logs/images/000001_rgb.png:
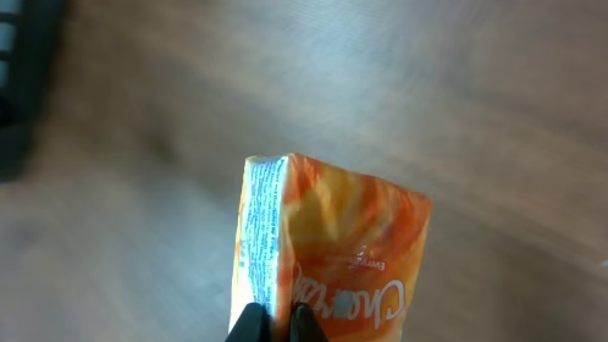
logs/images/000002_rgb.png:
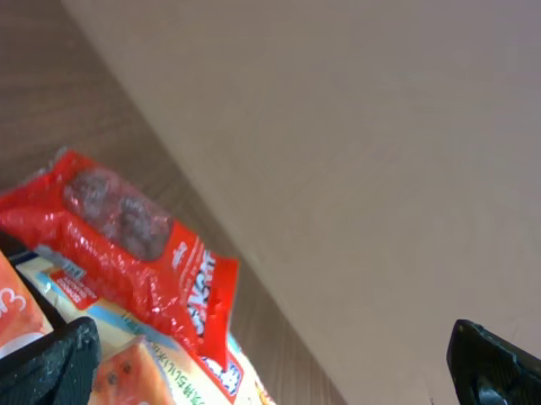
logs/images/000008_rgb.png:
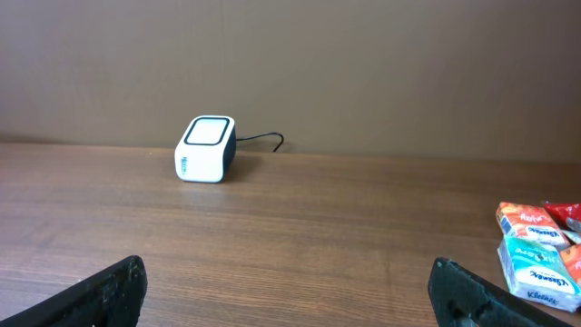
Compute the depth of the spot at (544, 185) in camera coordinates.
0.496 metres
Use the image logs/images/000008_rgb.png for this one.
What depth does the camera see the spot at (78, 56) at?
0.620 metres
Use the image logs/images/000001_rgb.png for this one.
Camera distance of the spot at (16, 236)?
0.421 metres
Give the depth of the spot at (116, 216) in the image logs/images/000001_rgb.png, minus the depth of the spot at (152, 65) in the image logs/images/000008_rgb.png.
-0.271 metres
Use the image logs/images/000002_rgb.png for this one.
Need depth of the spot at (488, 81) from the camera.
0.360 metres
